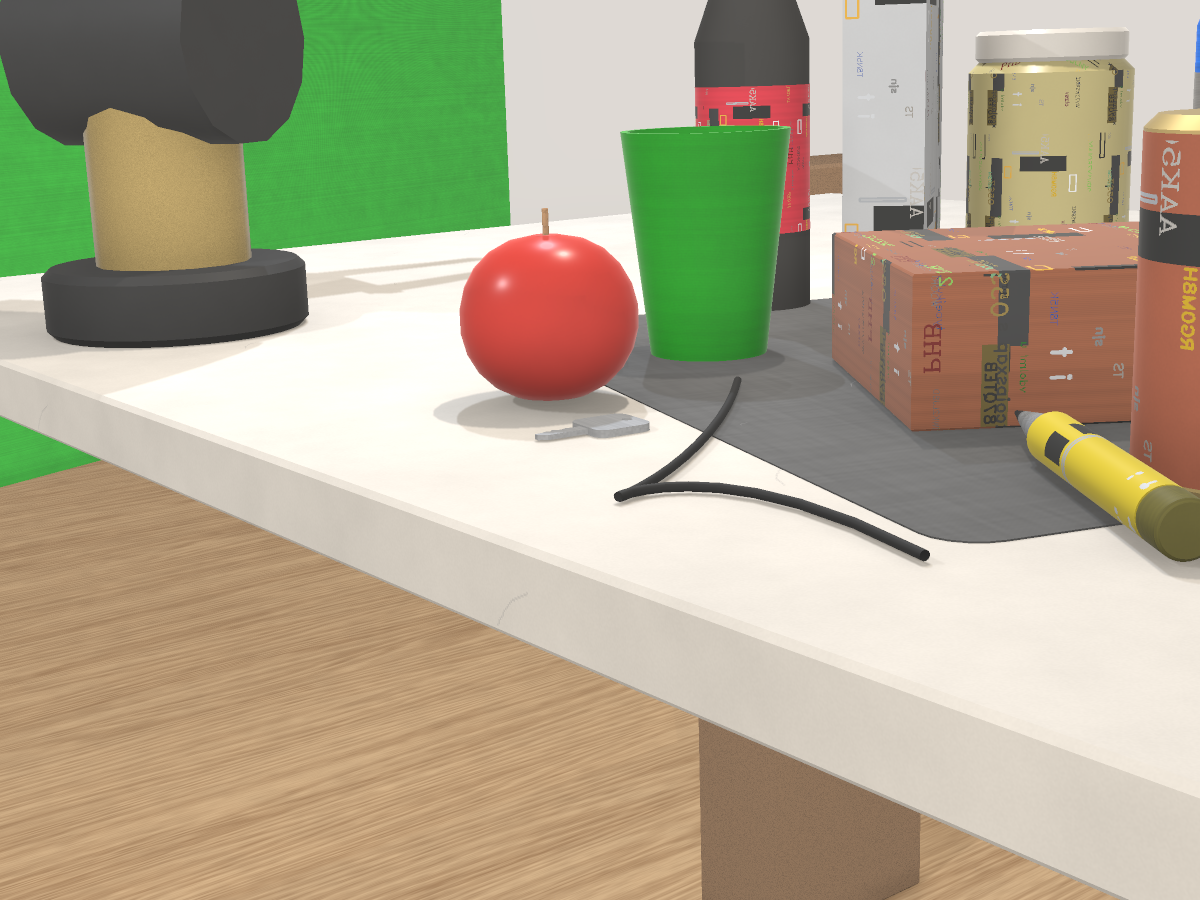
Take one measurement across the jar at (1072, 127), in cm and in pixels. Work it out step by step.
Actual size ≈ 7.8 cm
Edges: (967, 127), (1132, 127)
Apparent size = 1132 − 967 = 165 px
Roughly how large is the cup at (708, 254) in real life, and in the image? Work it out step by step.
Actual size ≈ 10.2 cm
Edges: (705, 126), (711, 360)
Apparent size = √((711 − 705)² + (360 − 126)²) = 234 px
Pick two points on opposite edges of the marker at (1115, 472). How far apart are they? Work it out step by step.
Actual size ≈ 1.6 cm
Edges: (1094, 501), (1129, 454)
Apparent size = √((1129 − 1094)² + (501 − 454)²) = 59 px
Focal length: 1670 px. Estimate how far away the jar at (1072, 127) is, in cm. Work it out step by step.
Distance from the camera = focal length × actual size ÷ apparent size = 1670 × 7.8 ÷ 165 = 78.9 cm
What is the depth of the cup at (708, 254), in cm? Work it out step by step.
Distance from the camera = focal length × actual size ÷ apparent size = 1670 × 10.2 ÷ 234 = 72.8 cm
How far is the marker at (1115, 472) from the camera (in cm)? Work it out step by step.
Distance from the camera = focal length × actual size ÷ apparent size = 1670 × 1.6 ÷ 59 = 45.3 cm
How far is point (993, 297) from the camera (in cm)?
57.5
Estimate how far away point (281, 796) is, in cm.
253.3
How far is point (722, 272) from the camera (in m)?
0.719
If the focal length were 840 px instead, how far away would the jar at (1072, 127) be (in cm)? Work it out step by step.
Distance from the camera = focal length × actual size ÷ apparent size = 840 × 7.8 ÷ 165 = 39.7 cm
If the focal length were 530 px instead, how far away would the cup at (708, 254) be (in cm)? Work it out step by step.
Distance from the camera = focal length × actual size ÷ apparent size = 530 × 10.2 ÷ 234 = 23.1 cm
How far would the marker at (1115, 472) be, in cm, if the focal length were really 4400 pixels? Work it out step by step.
Distance from the camera = focal length × actual size ÷ apparent size = 4400 × 1.6 ÷ 59 = 119.3 cm
